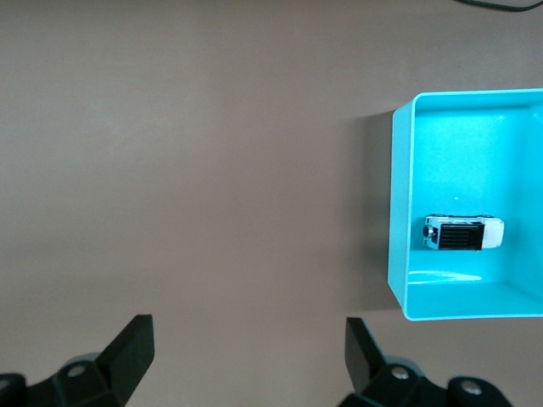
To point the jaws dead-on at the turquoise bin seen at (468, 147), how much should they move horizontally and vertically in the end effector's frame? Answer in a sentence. Move 30 centimetres right and 11 centimetres up.
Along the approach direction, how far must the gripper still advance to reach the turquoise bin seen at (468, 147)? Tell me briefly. Something like 32 centimetres.
